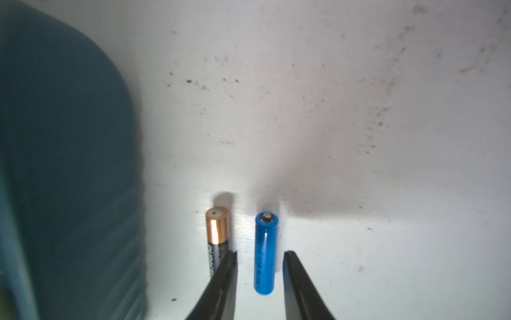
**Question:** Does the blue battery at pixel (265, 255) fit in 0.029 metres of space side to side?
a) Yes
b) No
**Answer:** a

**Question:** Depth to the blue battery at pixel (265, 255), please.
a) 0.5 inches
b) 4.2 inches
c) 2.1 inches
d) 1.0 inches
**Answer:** b

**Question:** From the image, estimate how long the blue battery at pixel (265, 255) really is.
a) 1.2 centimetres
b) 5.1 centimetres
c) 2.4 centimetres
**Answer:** b

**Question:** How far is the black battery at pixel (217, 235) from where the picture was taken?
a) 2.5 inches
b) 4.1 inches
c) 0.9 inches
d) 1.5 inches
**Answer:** b

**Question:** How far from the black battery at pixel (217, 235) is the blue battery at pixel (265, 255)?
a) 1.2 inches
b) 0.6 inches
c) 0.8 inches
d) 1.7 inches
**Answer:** a

